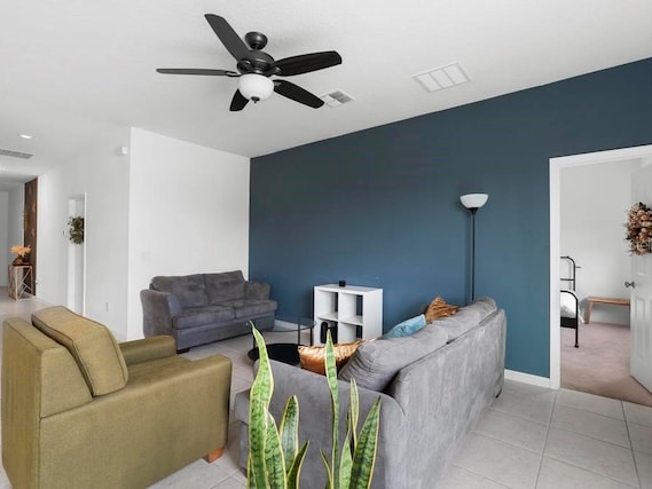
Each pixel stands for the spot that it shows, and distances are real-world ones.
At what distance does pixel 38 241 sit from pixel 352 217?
6917 millimetres

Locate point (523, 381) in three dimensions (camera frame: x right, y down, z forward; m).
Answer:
(1.80, 1.26, 3.08)

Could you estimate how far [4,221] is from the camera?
8.99 metres

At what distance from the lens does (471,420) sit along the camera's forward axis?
206 cm

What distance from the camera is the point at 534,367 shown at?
9.98 ft

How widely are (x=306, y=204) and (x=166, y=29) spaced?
2.86 m

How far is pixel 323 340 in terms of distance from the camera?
425 centimetres

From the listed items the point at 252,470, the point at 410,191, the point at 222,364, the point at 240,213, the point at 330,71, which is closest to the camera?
the point at 252,470

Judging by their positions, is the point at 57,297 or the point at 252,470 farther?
the point at 57,297

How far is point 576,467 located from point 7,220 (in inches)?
483

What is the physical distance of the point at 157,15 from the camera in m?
2.12

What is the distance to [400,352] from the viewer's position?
4.96 feet

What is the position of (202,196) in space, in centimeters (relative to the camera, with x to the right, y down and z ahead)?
(-182, -71, 499)

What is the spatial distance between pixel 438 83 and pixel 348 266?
7.66 feet

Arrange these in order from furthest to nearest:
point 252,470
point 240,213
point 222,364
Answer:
point 240,213
point 222,364
point 252,470

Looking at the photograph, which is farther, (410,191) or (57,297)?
(57,297)

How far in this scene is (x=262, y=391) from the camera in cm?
83

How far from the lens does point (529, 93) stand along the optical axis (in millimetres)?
3084

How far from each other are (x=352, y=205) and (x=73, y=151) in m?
4.52

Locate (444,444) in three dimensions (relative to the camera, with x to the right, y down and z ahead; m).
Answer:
(0.59, 1.00, 1.69)

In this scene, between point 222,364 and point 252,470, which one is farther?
point 222,364

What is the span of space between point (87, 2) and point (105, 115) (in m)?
2.06

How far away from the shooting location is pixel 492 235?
3.28m
